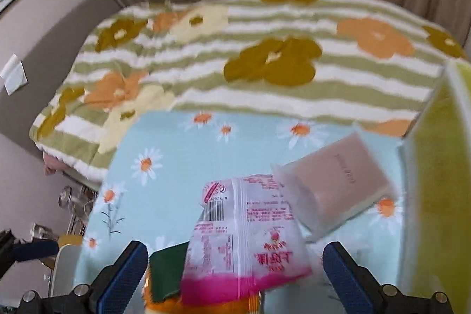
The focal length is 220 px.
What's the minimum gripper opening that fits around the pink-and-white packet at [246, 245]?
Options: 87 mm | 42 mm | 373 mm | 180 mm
87 mm
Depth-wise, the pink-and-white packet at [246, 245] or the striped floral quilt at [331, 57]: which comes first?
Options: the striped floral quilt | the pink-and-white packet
the pink-and-white packet
